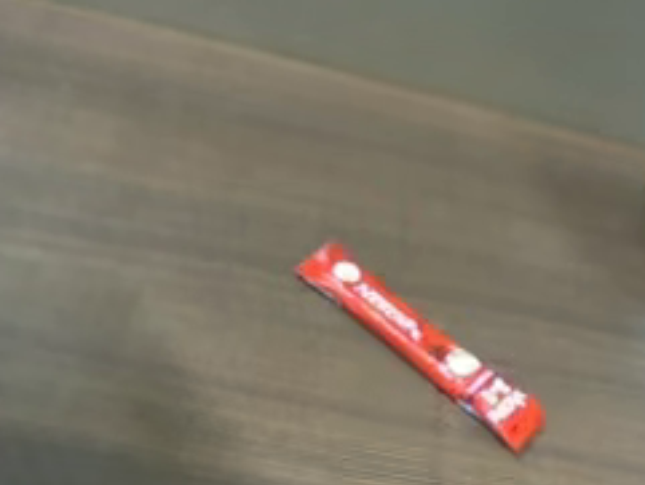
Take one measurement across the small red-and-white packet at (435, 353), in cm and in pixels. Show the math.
Real span: about 15.4 cm
Endpoints: (314, 254), (534, 434)
Apparent span = sqrt((534 - 314)^2 + (434 - 254)^2) = 284 px
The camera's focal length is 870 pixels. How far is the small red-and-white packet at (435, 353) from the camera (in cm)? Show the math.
Depth = focal length * real span / apparent span = 870 * 15.4 / 284 = 47.2 cm
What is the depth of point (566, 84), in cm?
65.6
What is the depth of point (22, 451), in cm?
36.5
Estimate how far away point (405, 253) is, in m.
0.52
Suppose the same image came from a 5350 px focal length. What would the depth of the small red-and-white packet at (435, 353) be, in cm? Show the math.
Depth = focal length * real span / apparent span = 5350 * 15.4 / 284 = 290.1 cm
